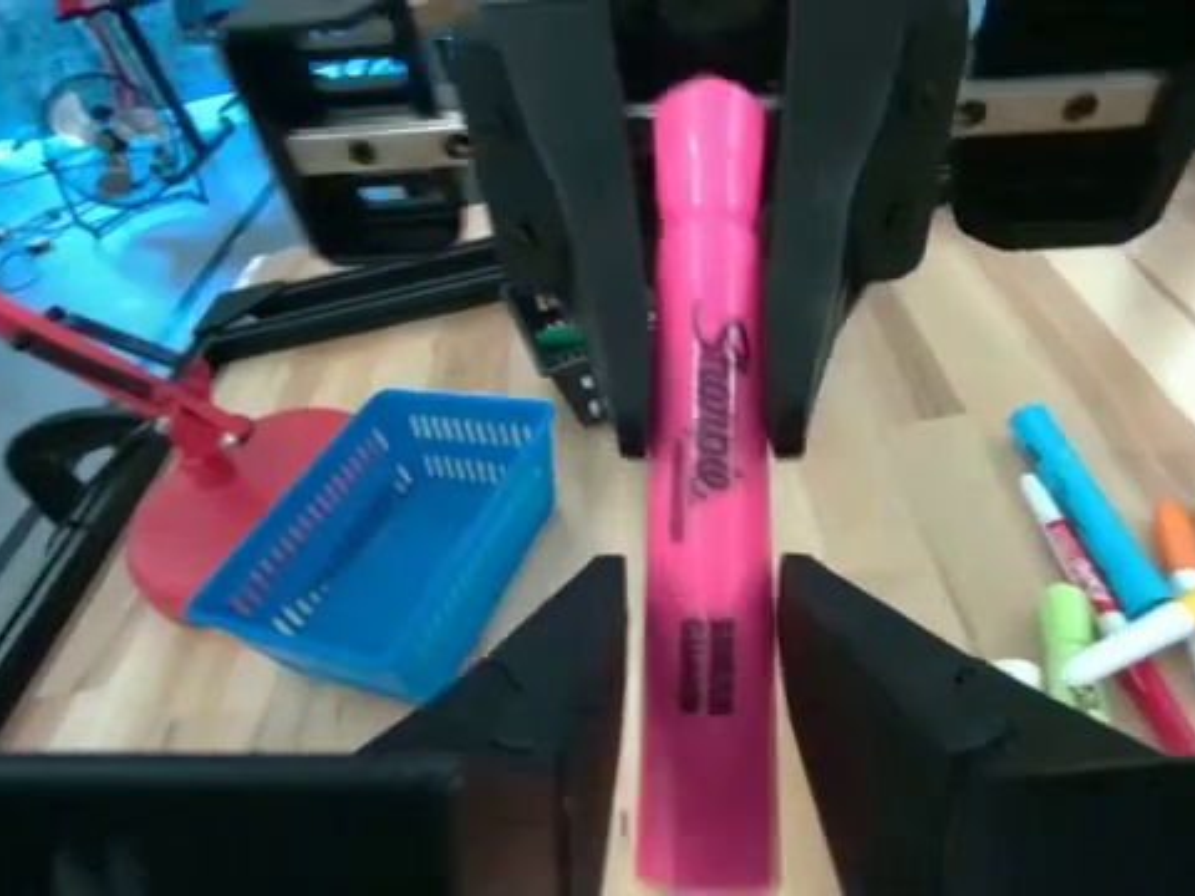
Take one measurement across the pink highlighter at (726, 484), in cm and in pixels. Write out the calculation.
True span ≈ 1.6 cm
Edge pixels: (651, 484), (768, 484)
Span in the image = 768 - 651 = 117 px
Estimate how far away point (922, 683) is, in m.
0.07
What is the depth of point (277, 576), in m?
0.37
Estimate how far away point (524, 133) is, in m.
0.14
